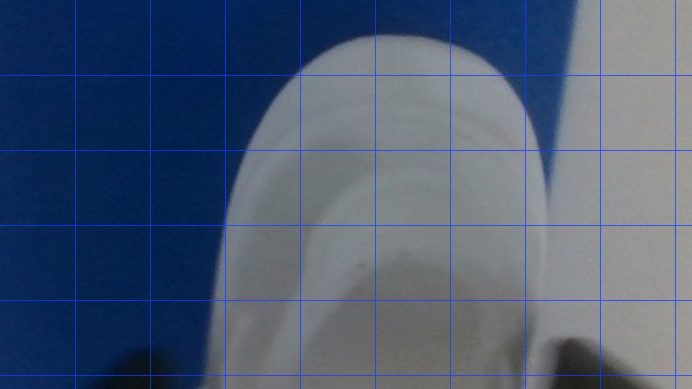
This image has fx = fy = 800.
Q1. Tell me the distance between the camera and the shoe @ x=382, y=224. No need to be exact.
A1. 4 in

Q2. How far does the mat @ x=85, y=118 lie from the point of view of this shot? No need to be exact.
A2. 4 in

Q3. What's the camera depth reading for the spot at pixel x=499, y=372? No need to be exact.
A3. 5 in

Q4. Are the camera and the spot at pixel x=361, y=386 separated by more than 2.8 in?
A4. yes

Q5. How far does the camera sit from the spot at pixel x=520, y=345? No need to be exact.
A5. 5 in

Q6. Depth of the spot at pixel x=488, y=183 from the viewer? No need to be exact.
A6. 5 in

